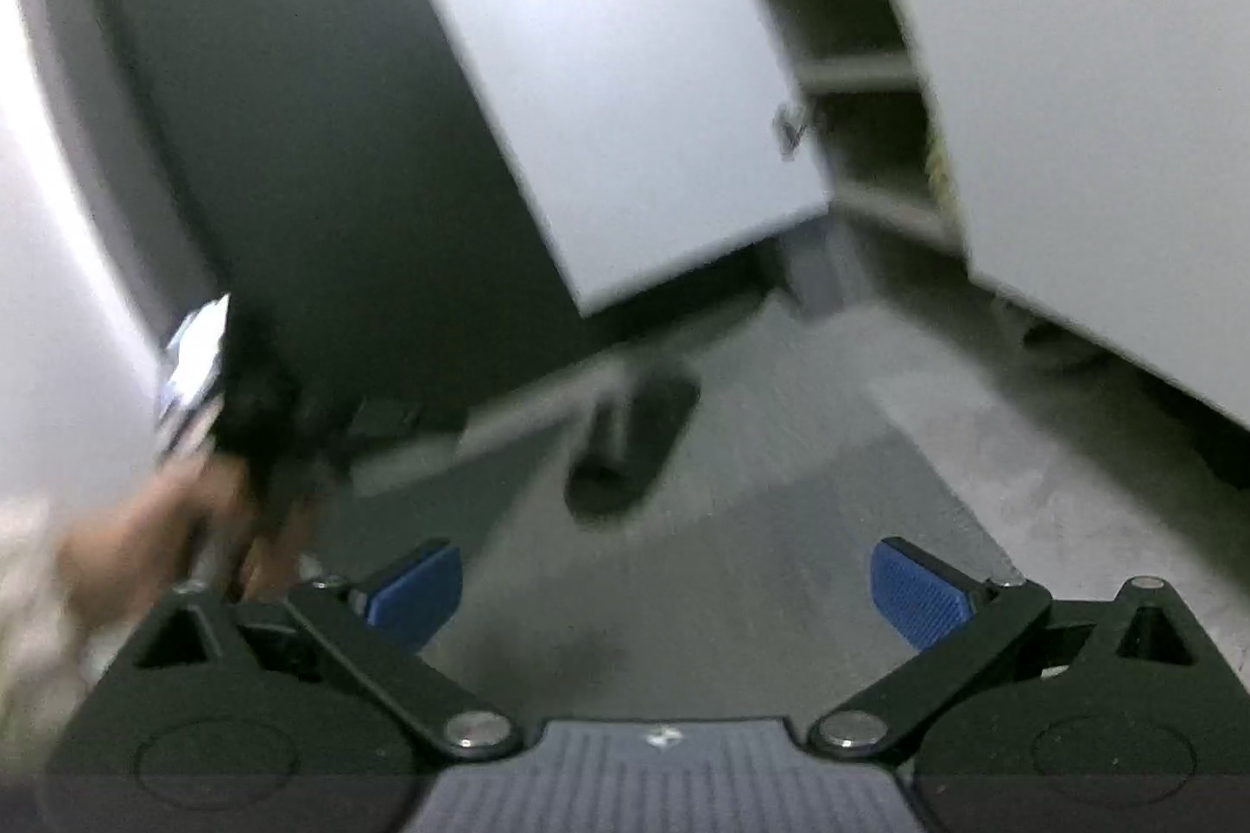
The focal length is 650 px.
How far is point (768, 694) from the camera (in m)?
0.465
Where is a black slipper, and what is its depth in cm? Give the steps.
Pixel: (635, 435)
Endpoints: (591, 424), (665, 464)
Size in the image = √((665 − 591)² + (464 − 424)²) = 84 px
True size ≈ 10.5 cm
Distance from the camera = focal length × true size / size in the image = 650 × 10.5 / 84 = 81.2 cm
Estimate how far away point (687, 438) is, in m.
0.819
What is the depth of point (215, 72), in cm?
80.8
